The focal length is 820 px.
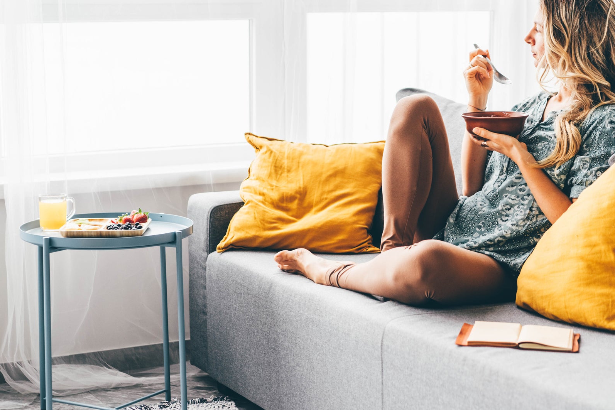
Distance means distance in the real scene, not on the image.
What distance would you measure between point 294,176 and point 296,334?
616 mm

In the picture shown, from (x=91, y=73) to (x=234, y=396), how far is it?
1.14 metres

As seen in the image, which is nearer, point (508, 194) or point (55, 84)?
point (508, 194)

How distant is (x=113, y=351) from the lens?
277 cm

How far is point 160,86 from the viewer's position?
2.79 metres

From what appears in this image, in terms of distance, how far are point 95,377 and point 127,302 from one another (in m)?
0.29

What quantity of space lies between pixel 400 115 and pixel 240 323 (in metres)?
0.72

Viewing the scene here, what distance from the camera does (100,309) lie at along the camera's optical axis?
2754 millimetres

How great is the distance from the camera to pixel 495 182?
84.2 inches

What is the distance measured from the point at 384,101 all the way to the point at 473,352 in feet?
5.40

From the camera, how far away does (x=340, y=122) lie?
2983mm

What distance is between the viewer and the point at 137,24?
2749mm

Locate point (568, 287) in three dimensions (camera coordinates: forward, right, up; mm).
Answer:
(1691, 541, -171)

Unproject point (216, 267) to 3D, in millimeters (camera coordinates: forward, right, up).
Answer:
(2379, -263, -182)

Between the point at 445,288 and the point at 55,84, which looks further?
the point at 55,84

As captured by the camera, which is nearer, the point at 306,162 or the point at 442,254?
the point at 442,254

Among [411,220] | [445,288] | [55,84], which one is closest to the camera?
[445,288]

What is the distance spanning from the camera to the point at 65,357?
8.84 ft

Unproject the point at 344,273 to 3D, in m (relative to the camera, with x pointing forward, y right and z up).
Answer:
(2.02, 0.09, -0.17)

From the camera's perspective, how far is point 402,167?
2138 mm

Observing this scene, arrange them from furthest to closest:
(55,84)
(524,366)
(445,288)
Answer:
(55,84) > (445,288) > (524,366)

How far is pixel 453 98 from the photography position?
3.16 meters

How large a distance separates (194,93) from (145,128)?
0.21m
